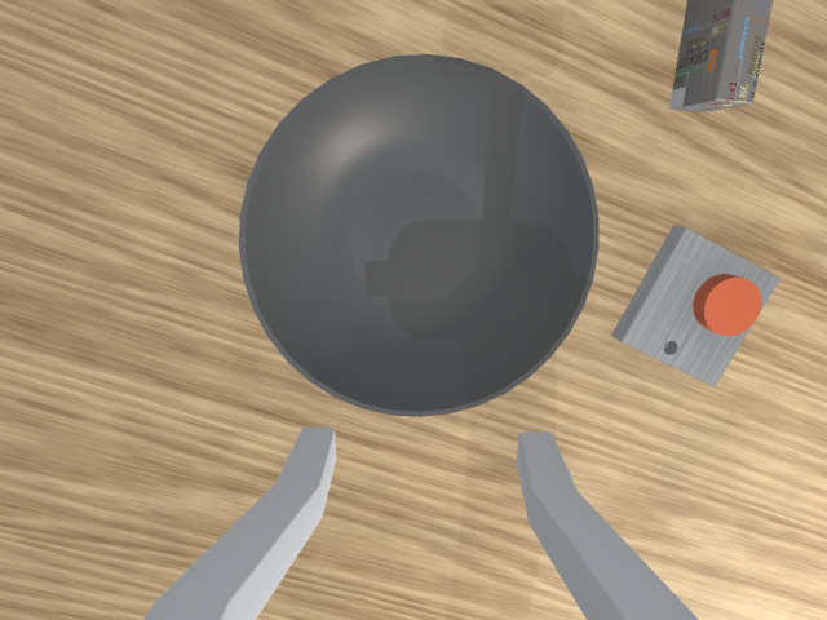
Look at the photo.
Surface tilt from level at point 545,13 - 0°
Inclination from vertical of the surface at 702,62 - 0°
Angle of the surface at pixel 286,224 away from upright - 46°
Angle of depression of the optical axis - 75°
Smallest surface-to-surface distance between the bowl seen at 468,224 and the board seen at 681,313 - 5.6 centimeters
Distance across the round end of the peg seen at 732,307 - 3.6 centimeters
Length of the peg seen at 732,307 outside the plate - 1.2 centimeters
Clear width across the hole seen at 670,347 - 0.9 centimeters
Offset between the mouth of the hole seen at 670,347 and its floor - 1.1 centimeters
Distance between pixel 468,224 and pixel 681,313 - 14.2 centimeters
